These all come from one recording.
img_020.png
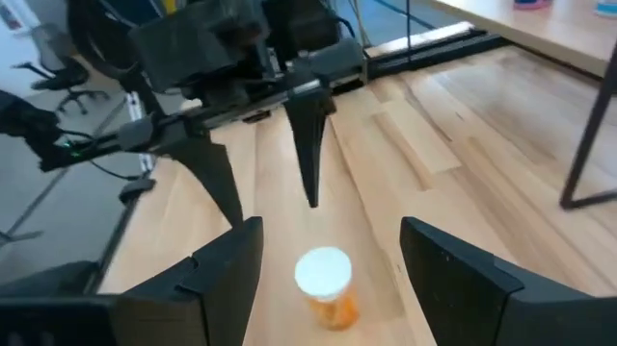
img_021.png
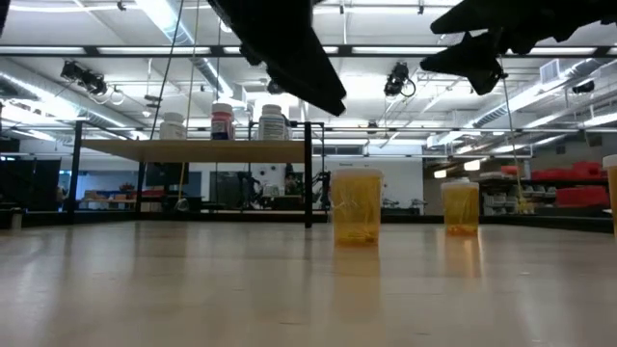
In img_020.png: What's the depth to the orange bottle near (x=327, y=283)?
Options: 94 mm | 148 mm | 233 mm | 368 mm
233 mm
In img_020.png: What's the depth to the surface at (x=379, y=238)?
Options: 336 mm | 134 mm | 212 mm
336 mm
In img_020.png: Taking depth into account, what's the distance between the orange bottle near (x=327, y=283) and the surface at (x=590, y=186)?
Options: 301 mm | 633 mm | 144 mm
301 mm
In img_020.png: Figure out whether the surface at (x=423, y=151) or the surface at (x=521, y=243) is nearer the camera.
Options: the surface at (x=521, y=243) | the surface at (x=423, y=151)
the surface at (x=521, y=243)
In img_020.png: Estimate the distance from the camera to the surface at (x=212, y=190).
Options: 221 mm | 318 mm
221 mm
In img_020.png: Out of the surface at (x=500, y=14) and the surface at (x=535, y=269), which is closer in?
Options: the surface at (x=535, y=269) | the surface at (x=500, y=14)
the surface at (x=535, y=269)
